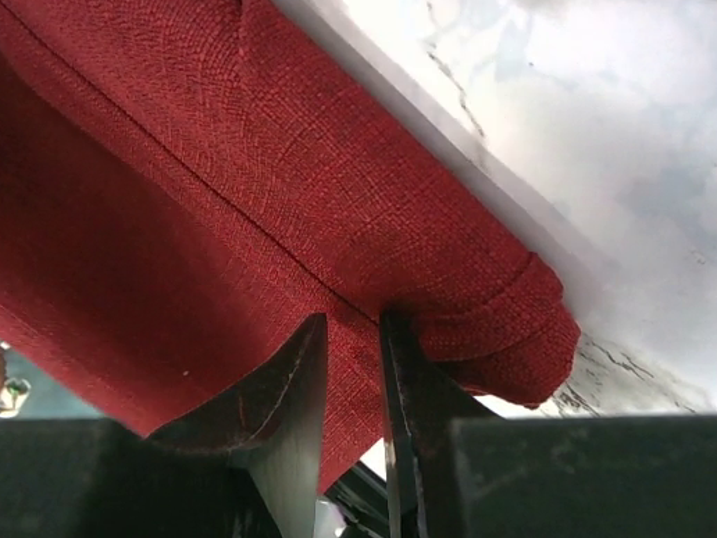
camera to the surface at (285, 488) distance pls 3.7 in, roughly.
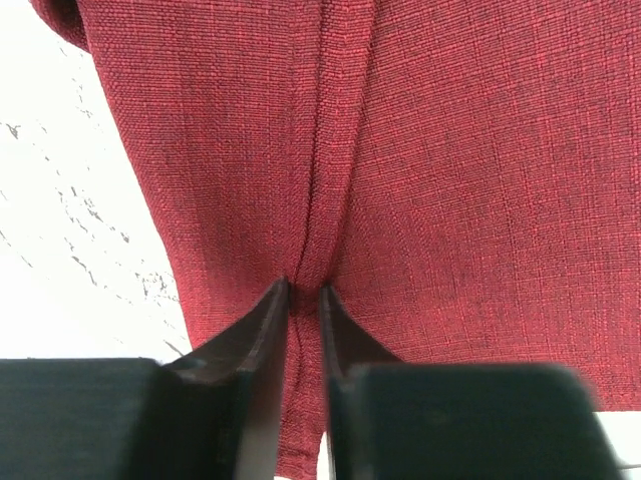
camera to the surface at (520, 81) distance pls 4.4 in, roughly.
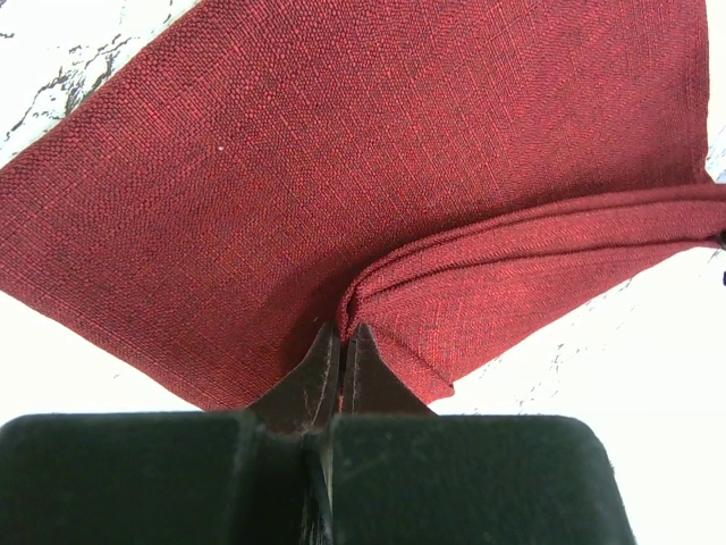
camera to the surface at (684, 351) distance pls 13.0 in, roughly.
